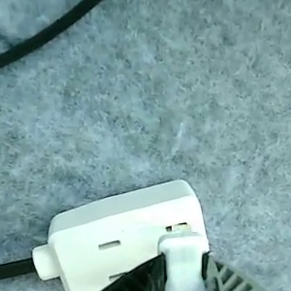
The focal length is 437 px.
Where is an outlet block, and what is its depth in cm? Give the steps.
Pixel: (115, 237)
Edges: (37, 271), (199, 205)
Apparent span = sqrt((199 - 37)^2 + (271 - 205)^2) = 175 px
Physical span: about 5.6 cm
Depth = focal length * physical span / apparent span = 437 * 5.6 / 175 = 14.0 cm
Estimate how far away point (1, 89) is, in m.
0.132
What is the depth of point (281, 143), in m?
0.154
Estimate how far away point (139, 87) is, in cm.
13.8
